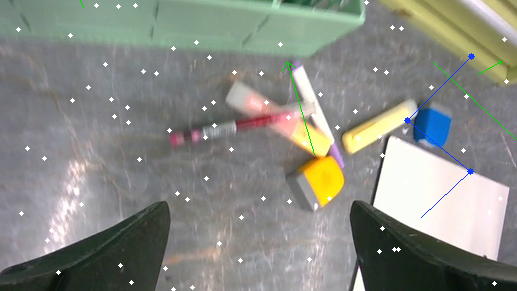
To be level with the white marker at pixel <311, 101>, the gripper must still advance 7.1 inches.
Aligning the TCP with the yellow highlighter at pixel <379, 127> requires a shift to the right.
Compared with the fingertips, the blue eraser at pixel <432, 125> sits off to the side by 8.4 inches to the right.
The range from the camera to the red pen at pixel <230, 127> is 11.1 inches.
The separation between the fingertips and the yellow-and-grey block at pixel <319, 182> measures 7.0 inches.
